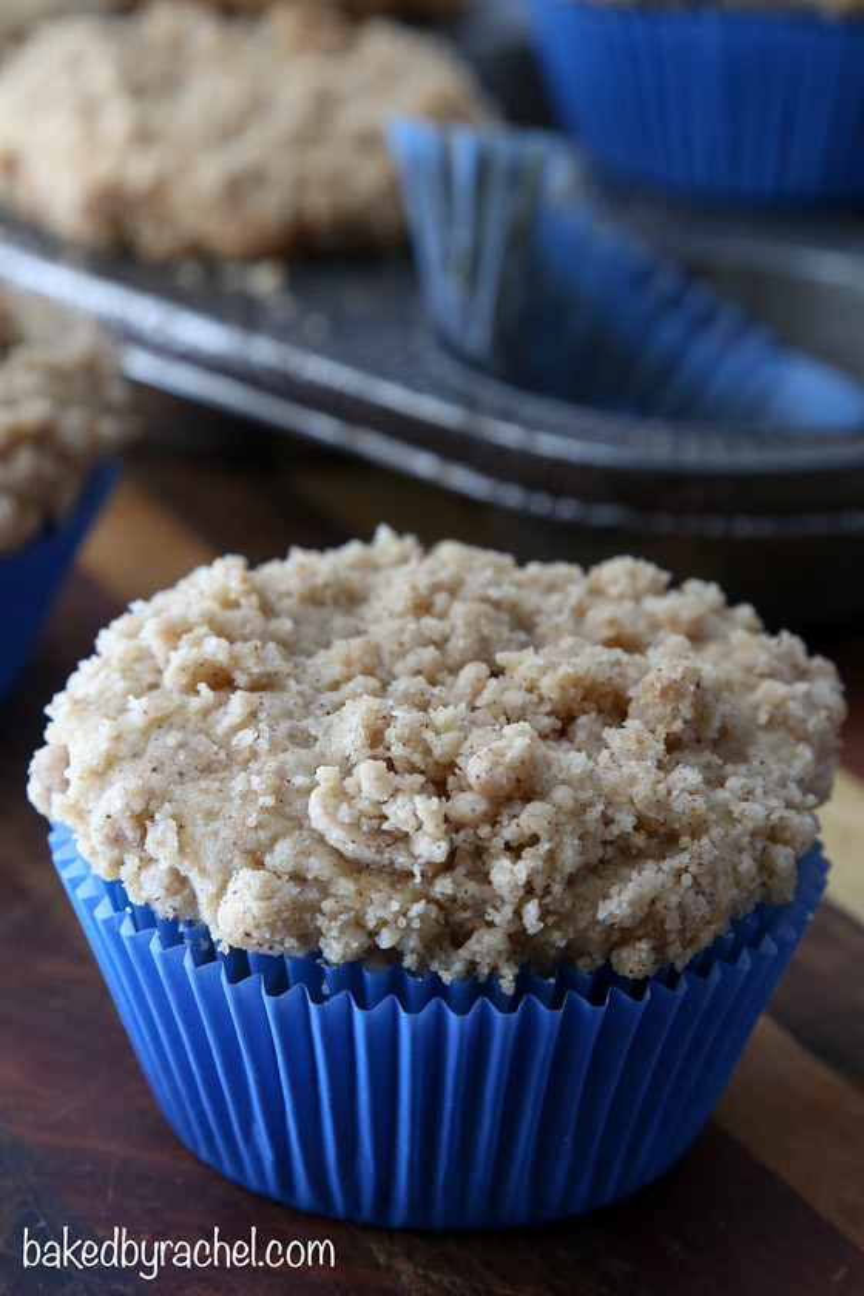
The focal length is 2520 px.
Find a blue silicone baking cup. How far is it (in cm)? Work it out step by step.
Location: (428, 1063)
Edges: (138, 1051), (724, 1076)
Apparent size = √((724 − 138)² + (1076 − 1051)²) = 587 px
Real size ≈ 5.5 cm
Depth = focal length × real size ÷ apparent size = 2520 × 5.5 ÷ 587 = 23.6 cm
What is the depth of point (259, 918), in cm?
22.1
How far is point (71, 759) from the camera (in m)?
0.236
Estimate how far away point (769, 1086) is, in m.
0.266
